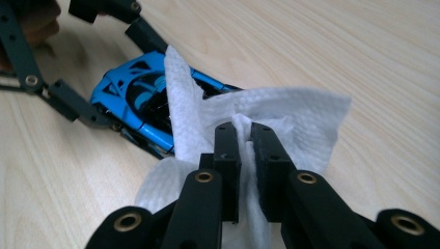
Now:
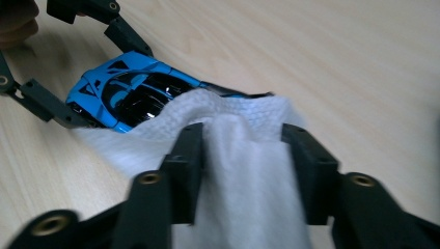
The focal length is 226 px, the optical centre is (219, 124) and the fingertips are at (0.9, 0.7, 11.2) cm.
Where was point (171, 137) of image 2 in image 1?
[204, 137]
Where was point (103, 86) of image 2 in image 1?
[126, 87]
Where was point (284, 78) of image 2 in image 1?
[302, 80]
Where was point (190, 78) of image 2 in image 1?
[213, 81]
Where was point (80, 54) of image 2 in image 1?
[98, 54]
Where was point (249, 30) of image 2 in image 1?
[265, 31]
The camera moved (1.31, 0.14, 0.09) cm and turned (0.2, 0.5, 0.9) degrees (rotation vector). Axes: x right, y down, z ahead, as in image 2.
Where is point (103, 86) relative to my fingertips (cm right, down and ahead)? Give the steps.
Same point in image 1: (126, 87)
Lens distortion: small
With the camera's turn undone = (126, 87) rotated by (-0.2, -0.5, -0.9) degrees = (123, 89)
Disparity in x = 123 - 103 = 20 px
Pixels from centre = 123 - 219 = -96 px
Depth = (focal length * move right - pixels from centre * move ahead) / disparity = (226 * 1.31 - (-96) * 0.09) / 20 = (296.06 - (-8.64)) / 20 = 304.7 / 20 = 15.2 cm
Right of the camera = (x - centre x) * depth / focal length = (103 - 219) * 15.2 / 226 = -7.8 cm
Down from the camera = (y - centre y) * depth / focal length = (86 - 124) * 15.2 / 226 = -2.6 cm
From the fingertips = (right, down, depth) - fingertips = (-7.8, -2.6, 15.2) - (0.9, 0.7, 11.2) = (-8.7, -3.3, 4.0) cm
Is that point where the fingertips would close? no
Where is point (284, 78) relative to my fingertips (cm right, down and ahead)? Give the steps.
Same point in image 1: (302, 80)
Lens distortion: small
With the camera's turn undone = (302, 80) rotated by (-0.2, -0.5, -0.9) degrees = (299, 80)
Disparity in x = 299 - 284 = 15 px
Pixels from centre = 299 - 219 = 80 px
Depth = (focal length * move right - pixels from centre * move ahead) / disparity = (226 * 1.31 - 80 * 0.09) / 15 = (296.06 - 7.2) / 15 = 288.86 / 15 = 19.3 cm
Right of the camera = (x - centre x) * depth / focal length = (284 - 219) * 19.3 / 226 = 5.6 cm
Down from the camera = (y - centre y) * depth / focal length = (78 - 124) * 19.3 / 226 = -3.9 cm
From the fingertips = (right, down, depth) - fingertips = (5.6, -3.9, 19.3) - (0.9, 0.7, 11.2) = (4.7, -4.6, 8.1) cm
Is that point where the fingertips would close? no
